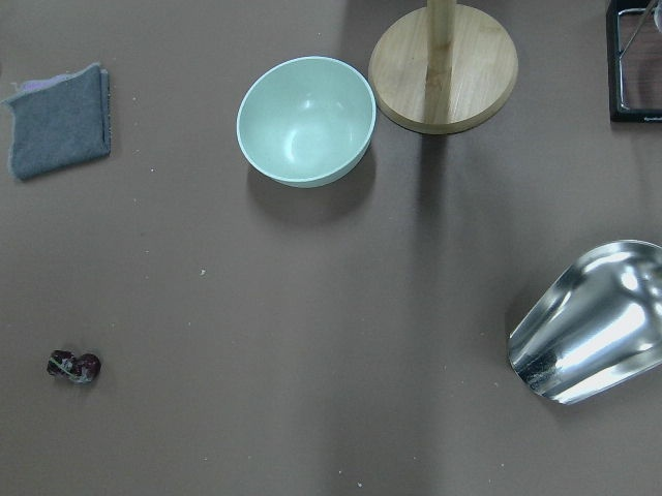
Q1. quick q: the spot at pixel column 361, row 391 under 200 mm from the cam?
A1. No.

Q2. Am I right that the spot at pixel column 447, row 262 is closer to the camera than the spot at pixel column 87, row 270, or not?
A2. Yes.

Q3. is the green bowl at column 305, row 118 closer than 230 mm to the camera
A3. No.

